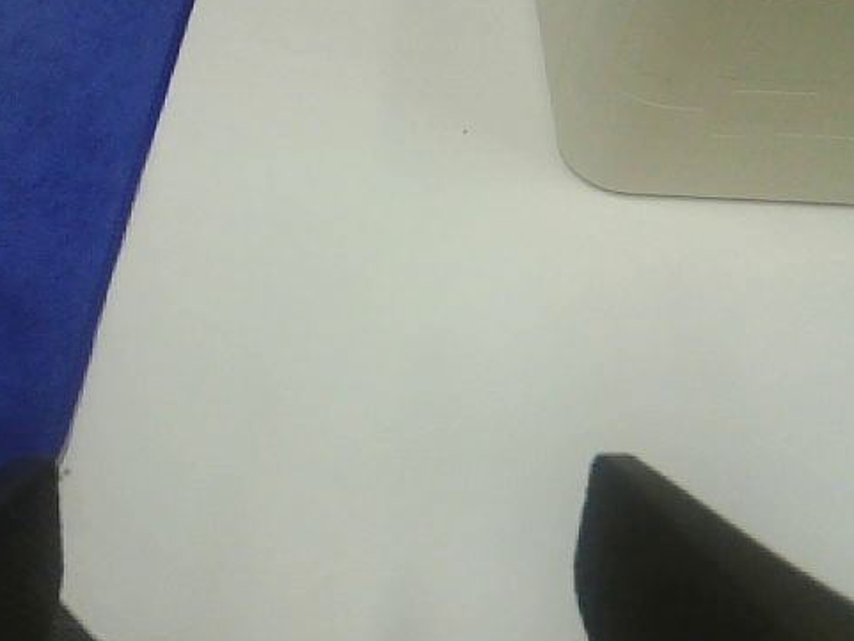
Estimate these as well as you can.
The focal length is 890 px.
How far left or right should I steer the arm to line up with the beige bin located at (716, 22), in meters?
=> 0.137 m right, approximately.
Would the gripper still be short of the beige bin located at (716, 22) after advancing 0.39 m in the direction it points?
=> No
